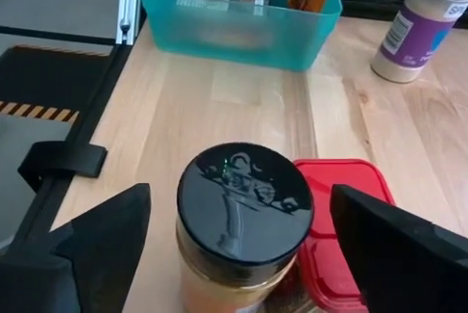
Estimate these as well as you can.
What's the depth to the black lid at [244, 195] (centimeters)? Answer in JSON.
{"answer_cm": 10.0}
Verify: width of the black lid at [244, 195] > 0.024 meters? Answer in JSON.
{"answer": true}
